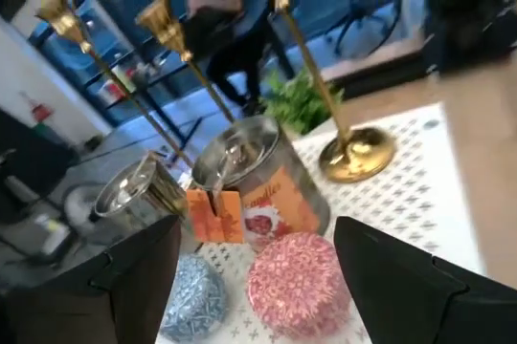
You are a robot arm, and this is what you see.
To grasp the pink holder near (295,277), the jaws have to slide right.
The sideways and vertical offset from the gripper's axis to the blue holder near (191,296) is 0.036 meters left and 0.102 meters down.
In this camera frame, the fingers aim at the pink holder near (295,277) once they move down.
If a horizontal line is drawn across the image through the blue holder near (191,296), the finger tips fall above it.
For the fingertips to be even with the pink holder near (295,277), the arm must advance 0.057 meters.
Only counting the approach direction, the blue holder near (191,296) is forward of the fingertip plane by 0.082 meters.
